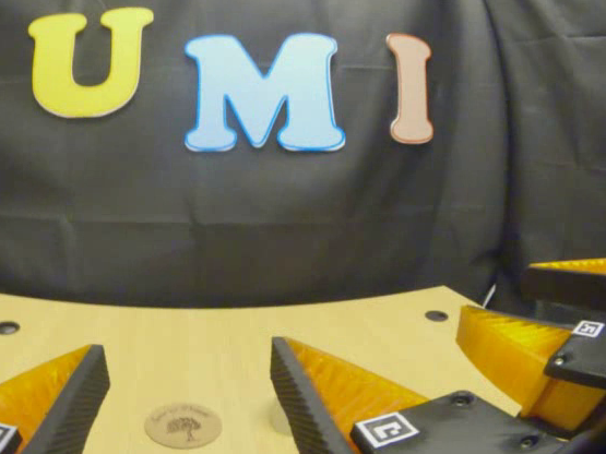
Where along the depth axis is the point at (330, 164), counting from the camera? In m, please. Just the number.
0.883
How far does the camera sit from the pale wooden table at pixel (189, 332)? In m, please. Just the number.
0.604
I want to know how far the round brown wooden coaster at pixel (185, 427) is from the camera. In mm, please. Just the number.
356
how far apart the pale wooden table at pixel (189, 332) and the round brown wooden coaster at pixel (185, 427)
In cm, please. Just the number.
26.8
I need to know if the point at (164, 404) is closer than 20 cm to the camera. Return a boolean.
false
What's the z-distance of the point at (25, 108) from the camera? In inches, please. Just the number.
24.3
